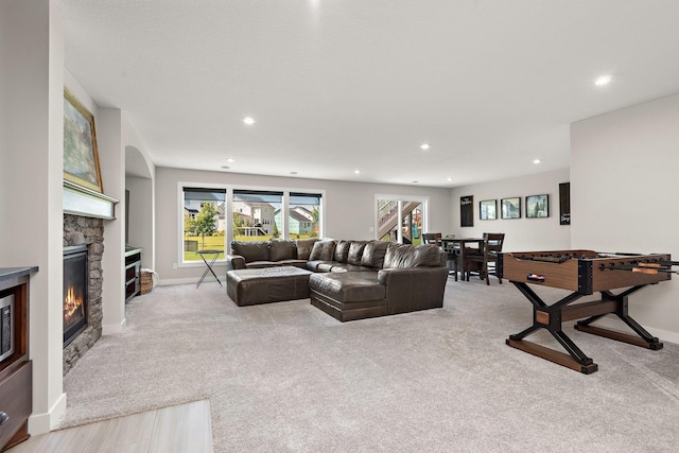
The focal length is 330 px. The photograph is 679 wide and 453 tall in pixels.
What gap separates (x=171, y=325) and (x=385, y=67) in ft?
11.1

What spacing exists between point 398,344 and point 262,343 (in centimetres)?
125

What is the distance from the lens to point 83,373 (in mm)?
2436

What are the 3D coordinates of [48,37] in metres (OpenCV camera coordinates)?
(-1.54, -1.00, 1.76)

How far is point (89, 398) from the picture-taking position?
2.10 metres

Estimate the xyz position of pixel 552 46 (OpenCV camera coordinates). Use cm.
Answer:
(144, -122, 225)

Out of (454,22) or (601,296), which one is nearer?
(454,22)

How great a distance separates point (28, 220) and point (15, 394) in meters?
0.84

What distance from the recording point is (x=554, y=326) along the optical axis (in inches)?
108

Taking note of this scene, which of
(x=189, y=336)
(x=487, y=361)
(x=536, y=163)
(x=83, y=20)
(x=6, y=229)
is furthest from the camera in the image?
(x=536, y=163)

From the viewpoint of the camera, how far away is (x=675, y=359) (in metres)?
2.66

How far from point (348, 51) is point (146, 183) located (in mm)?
5145

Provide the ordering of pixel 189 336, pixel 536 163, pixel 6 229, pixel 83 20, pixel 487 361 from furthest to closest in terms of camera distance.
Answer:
1. pixel 536 163
2. pixel 189 336
3. pixel 487 361
4. pixel 83 20
5. pixel 6 229

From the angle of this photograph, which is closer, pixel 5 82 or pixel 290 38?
pixel 5 82

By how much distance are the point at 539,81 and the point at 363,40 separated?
1.64 meters

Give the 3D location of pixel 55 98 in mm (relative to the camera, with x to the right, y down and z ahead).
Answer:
(-1574, -712, 1843)

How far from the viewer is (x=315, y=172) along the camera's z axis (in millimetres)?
7070

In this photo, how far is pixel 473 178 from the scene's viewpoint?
8062mm

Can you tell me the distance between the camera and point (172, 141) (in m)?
4.67

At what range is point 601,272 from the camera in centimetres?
252

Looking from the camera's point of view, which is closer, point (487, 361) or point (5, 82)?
point (5, 82)

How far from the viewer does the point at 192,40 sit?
220cm

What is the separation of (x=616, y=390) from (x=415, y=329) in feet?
5.45
